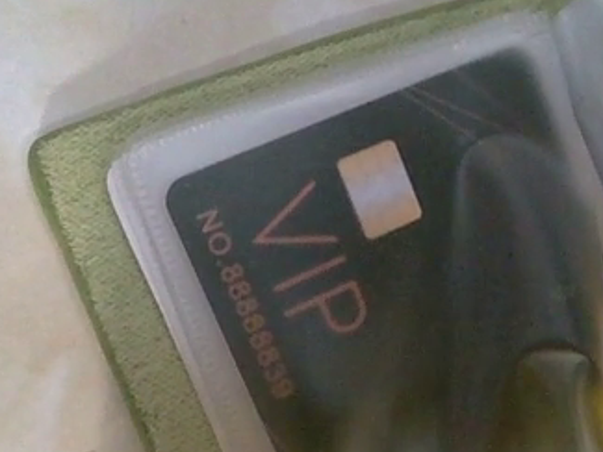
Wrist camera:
Any idea how far point (153,150) is from the card holder @ (89,208), in centimeters? Number only.
1.1
Give the depth of the card holder @ (89,208) relative to the camera. Use centimeters. Number only.
9.4
Is point (373,47) nearer than 5 centimeters to the camera or not?
No.
Compute the depth of point (446,336) in camera coordinates. Use centimeters. Number only.
9.7
